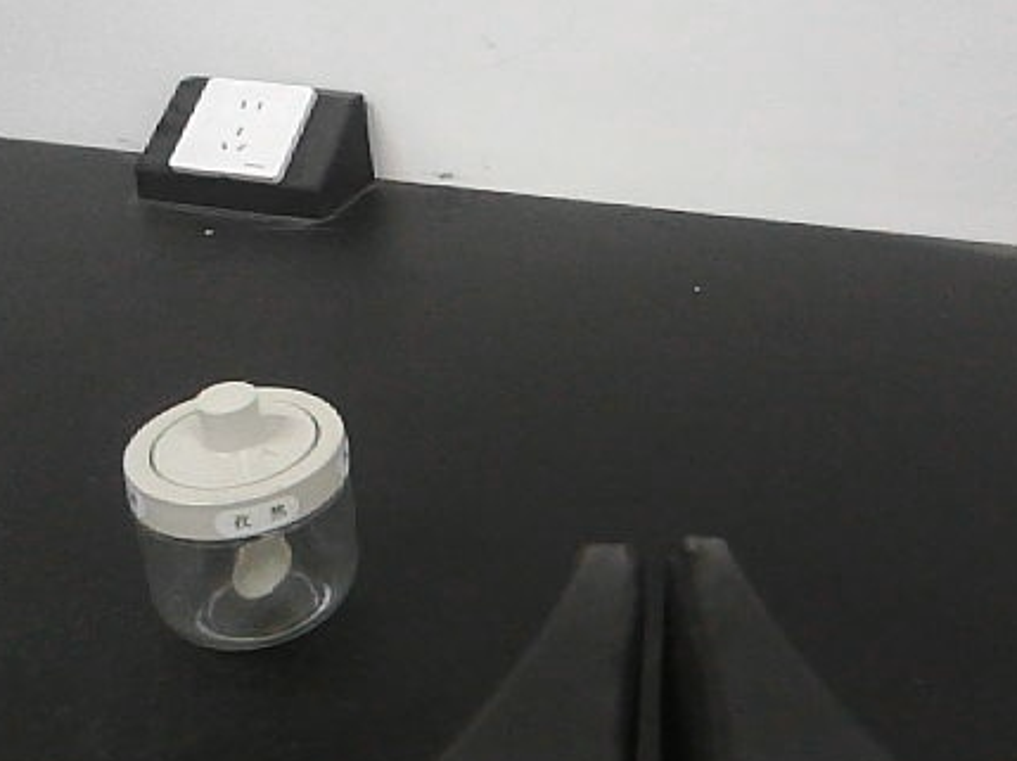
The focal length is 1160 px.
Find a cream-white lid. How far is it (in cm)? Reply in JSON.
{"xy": [242, 458], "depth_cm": 43.8}
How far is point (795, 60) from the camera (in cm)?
81.8
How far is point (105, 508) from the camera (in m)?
0.552
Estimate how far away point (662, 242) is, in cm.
83.0
